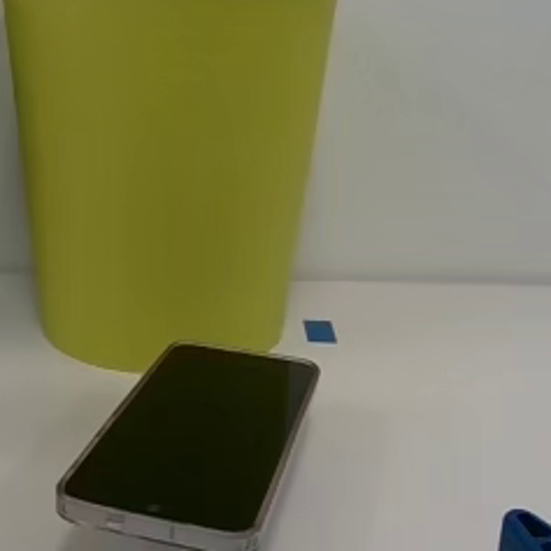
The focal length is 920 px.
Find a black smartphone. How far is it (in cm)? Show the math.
Pixel: (196, 449)
Opposite edges: (108, 423), (285, 462)
Apparent size = √((285 - 108)² + (462 - 423)²) = 181 px
Physical size ≈ 7.8 cm
Depth = focal length × physical size / apparent size = 920 × 7.8 / 181 = 39.6 cm
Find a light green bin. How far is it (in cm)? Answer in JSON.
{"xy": [166, 154], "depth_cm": 48.4}
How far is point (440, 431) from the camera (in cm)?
47.9
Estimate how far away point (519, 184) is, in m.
0.673
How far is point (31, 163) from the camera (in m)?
0.531
